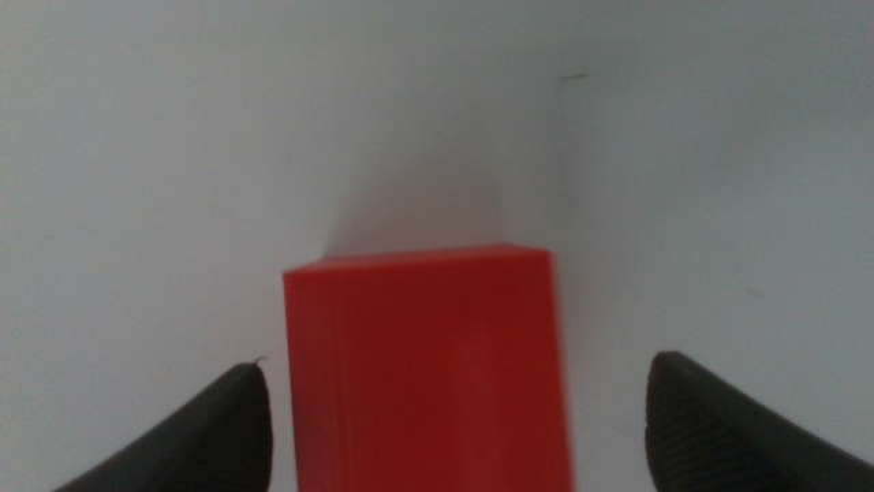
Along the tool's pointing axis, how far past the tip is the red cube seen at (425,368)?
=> 1.5 centimetres.
